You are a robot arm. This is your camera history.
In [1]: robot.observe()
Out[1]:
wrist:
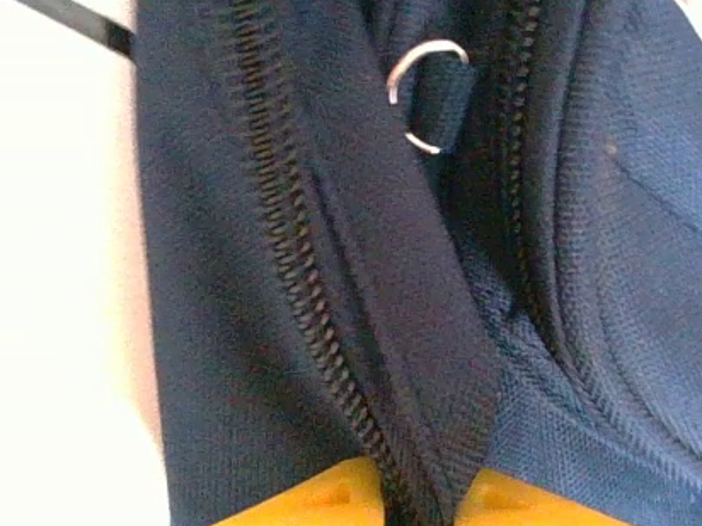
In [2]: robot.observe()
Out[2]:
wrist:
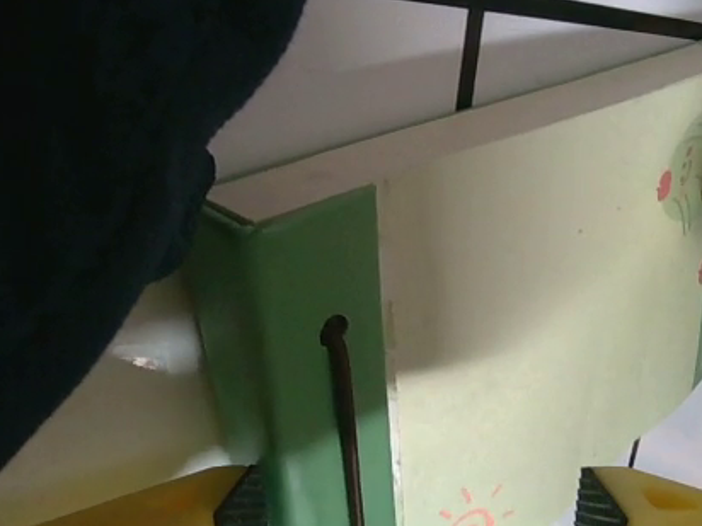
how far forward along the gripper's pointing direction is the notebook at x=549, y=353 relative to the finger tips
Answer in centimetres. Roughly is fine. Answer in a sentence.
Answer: The gripper's remaining advance to be level with the notebook at x=549, y=353 is 4 cm.
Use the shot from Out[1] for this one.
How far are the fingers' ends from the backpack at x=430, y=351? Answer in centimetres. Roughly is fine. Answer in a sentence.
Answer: The Euclidean distance from the gripper fingertips to the backpack at x=430, y=351 is 2 cm.
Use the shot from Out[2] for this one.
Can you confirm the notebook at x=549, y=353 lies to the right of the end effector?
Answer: Yes.
